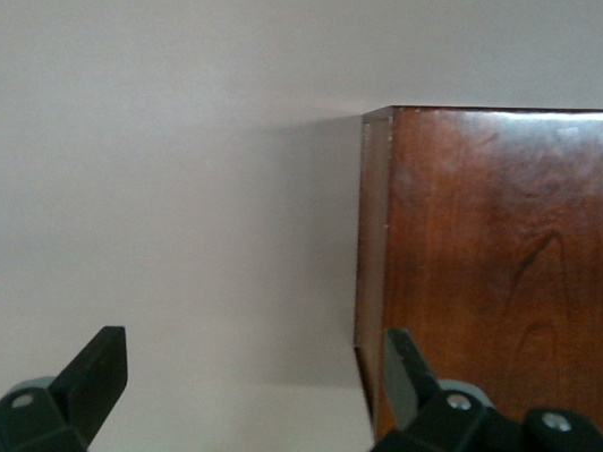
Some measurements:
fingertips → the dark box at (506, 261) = 33.0 cm.
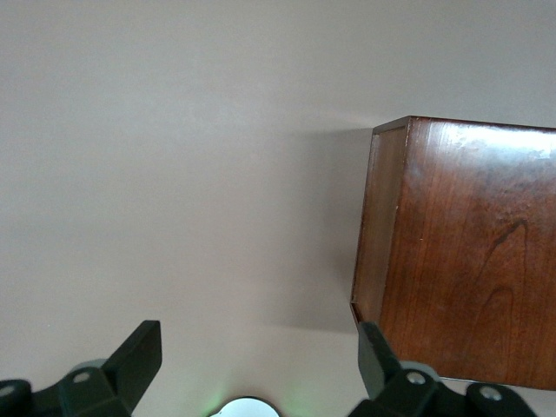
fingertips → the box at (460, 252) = 35.3 cm.
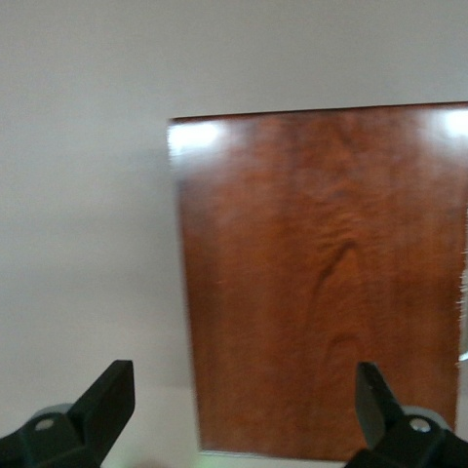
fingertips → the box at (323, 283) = 18.8 cm.
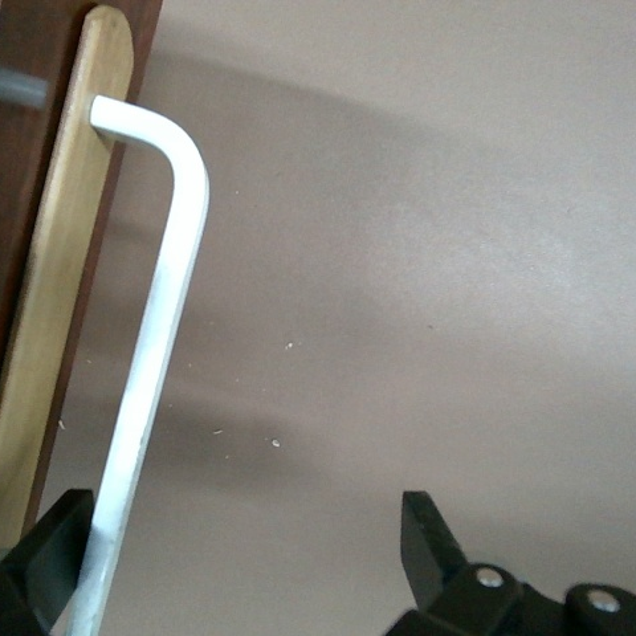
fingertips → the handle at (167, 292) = 8.3 cm.
